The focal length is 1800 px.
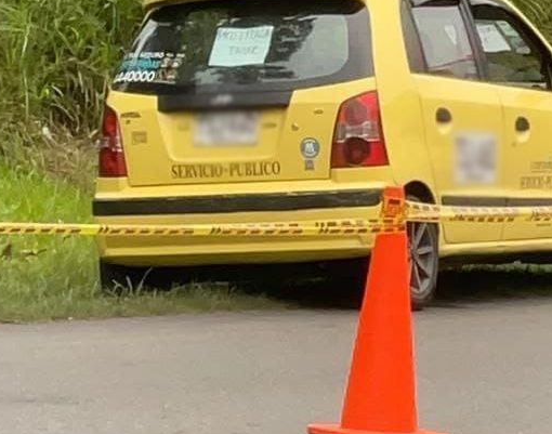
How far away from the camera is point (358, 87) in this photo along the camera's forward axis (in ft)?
30.8

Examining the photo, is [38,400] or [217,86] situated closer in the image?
[38,400]

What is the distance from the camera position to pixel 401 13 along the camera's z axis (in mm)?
9830

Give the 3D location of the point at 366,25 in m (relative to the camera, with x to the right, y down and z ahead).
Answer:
(0.48, -1.02, 9.59)

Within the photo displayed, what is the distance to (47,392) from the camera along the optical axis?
24.2 feet

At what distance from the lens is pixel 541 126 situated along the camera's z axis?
10575 millimetres

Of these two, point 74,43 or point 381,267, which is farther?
point 74,43

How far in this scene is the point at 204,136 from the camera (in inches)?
375

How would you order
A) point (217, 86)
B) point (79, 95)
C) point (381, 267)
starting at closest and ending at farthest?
1. point (381, 267)
2. point (217, 86)
3. point (79, 95)

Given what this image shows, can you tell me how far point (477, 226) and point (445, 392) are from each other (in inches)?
105

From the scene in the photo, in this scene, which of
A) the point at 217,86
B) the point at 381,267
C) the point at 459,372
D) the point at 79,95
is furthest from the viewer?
the point at 79,95

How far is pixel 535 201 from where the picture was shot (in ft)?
34.6

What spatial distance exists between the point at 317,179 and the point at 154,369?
6.07 feet

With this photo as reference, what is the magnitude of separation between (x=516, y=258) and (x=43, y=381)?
4349 millimetres

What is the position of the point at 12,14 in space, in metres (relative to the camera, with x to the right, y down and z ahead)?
(-2.19, -1.68, 14.90)

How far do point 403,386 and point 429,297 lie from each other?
11.6ft

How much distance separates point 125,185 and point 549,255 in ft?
10.3

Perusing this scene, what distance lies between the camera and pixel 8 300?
9.51 metres

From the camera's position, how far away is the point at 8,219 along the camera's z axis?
11887 mm

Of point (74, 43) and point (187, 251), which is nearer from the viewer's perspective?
point (187, 251)

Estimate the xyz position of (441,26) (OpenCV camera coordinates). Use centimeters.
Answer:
(94, -108, 1019)

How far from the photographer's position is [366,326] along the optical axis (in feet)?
21.3

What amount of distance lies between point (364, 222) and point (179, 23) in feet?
5.57
